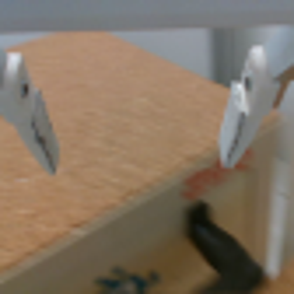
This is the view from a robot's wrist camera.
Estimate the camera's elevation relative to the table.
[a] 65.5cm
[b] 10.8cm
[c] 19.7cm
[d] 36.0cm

[c]

